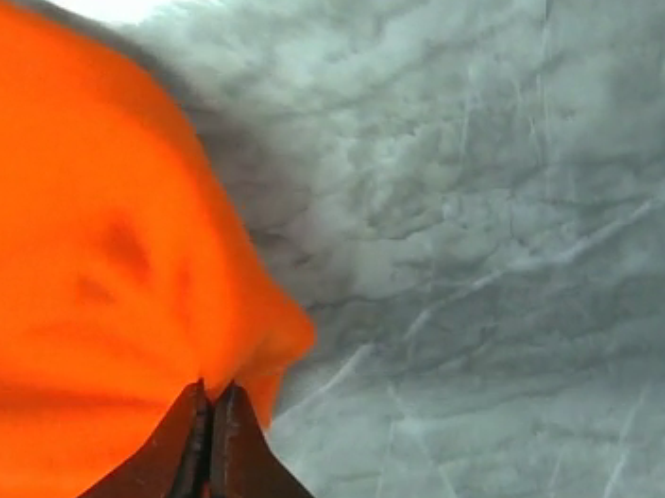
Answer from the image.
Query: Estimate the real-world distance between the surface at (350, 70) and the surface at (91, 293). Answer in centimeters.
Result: I'd say 7.0cm.
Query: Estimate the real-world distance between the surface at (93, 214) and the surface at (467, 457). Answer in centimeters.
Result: I'd say 9.8cm.
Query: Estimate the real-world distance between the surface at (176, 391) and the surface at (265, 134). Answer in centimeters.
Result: I'd say 5.7cm.
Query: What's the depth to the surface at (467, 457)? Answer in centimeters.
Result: The depth is 16.7cm.
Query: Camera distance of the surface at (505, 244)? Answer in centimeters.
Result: 15.1cm.
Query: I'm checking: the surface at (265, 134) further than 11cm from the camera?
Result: Yes.
